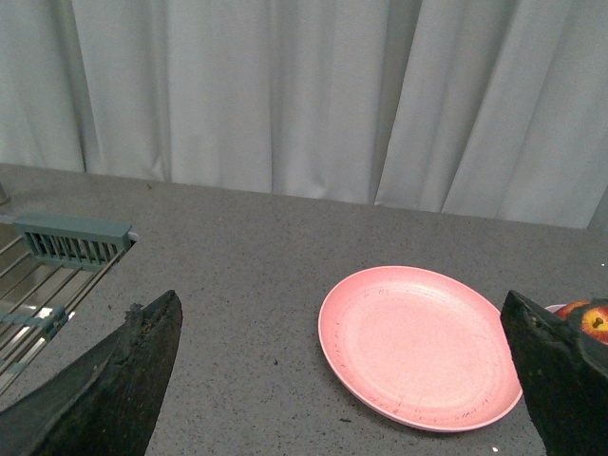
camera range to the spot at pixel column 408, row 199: 28.1 inches.
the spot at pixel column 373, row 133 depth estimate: 25.6 inches.
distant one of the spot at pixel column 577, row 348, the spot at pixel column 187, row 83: The spot at pixel column 187, row 83.
